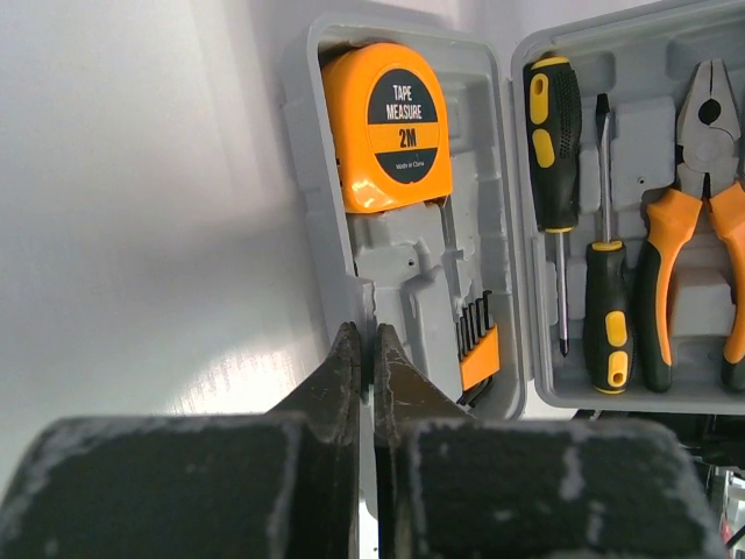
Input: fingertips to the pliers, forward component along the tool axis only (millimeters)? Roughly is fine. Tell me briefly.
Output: Still 111mm.
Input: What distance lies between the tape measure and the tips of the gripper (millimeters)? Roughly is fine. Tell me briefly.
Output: Something like 82mm.
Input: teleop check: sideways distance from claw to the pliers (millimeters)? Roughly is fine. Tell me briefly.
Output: Roughly 159mm to the right.
